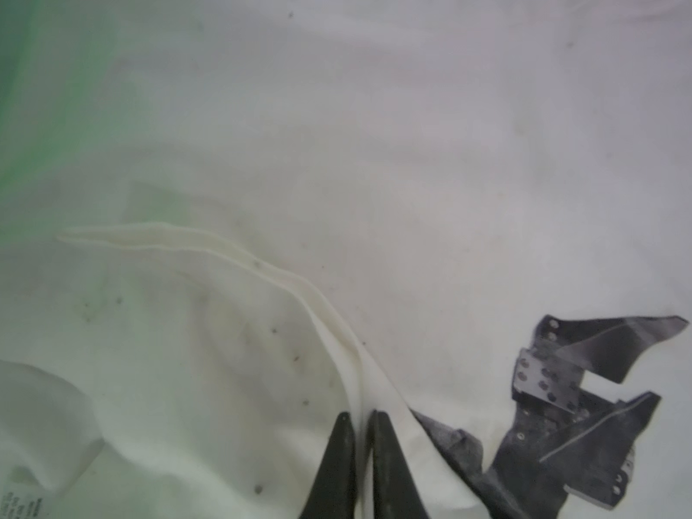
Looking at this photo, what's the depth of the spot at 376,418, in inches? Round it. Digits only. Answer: 3
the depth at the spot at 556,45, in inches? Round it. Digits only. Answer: 4
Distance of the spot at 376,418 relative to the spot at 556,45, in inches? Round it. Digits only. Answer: 5
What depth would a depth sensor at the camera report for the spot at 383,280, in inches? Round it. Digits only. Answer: 4
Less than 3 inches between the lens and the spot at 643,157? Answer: No.
